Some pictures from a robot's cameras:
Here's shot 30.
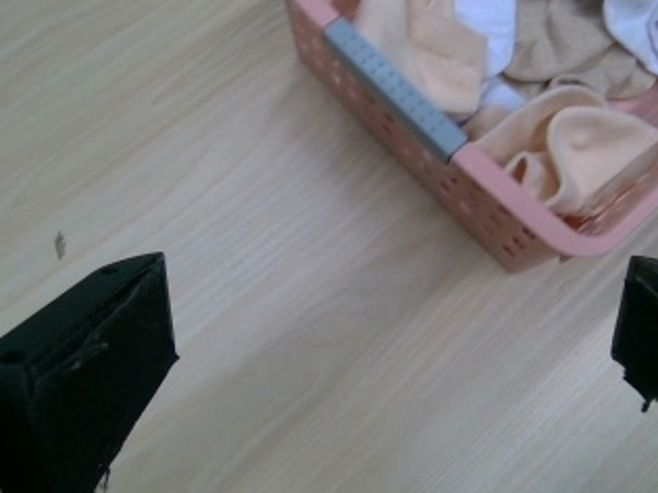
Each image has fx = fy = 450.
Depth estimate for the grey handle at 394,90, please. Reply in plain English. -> The depth at the grey handle at 394,90 is 184 millimeters.
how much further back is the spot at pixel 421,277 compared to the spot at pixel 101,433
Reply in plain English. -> The difference in camera distance, the spot at pixel 421,277 minus the spot at pixel 101,433, is 177 millimeters.
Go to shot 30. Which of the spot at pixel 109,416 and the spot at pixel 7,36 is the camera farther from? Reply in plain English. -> Comparing how far the spot at pixel 109,416 and the spot at pixel 7,36 are from the camera, the farther is the spot at pixel 7,36.
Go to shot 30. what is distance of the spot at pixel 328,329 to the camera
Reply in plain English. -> The estimated depth of the spot at pixel 328,329 from the camera is 242 millimeters.
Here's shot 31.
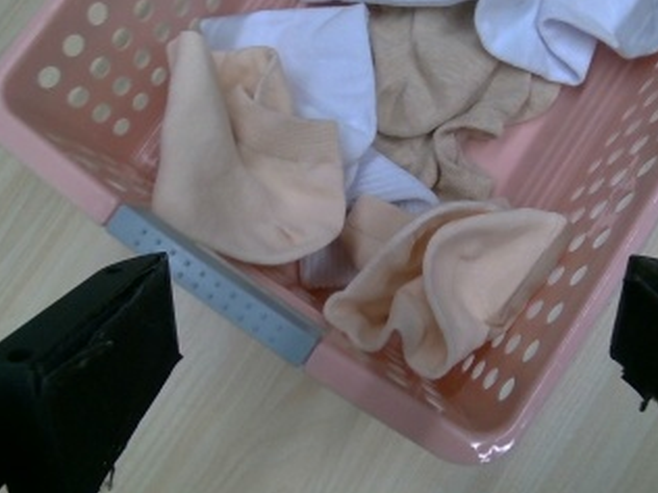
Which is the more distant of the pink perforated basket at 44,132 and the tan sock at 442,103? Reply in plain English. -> In this photo, of the pink perforated basket at 44,132 and the tan sock at 442,103, the more distant one is the tan sock.
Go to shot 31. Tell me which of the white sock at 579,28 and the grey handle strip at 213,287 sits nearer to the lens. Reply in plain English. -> Weighing the white sock at 579,28 against the grey handle strip at 213,287 for camera distance, the nearer is the grey handle strip.
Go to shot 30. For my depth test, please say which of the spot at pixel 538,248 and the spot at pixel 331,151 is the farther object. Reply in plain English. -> Of the spot at pixel 538,248 and the spot at pixel 331,151, the one with the larger depth is the spot at pixel 331,151.
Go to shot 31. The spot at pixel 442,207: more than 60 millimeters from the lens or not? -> yes
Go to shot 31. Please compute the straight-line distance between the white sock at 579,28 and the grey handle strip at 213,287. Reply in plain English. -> Going straight from the white sock at 579,28 to the grey handle strip at 213,287 covers 202 millimeters.
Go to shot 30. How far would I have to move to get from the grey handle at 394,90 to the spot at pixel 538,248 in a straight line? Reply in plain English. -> The grey handle at 394,90 and the spot at pixel 538,248 are 93 millimeters apart.
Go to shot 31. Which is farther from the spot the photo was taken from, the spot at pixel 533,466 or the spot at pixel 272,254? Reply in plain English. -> Between the spot at pixel 272,254 and the spot at pixel 533,466, the one that lies farther from the camera is the spot at pixel 533,466.
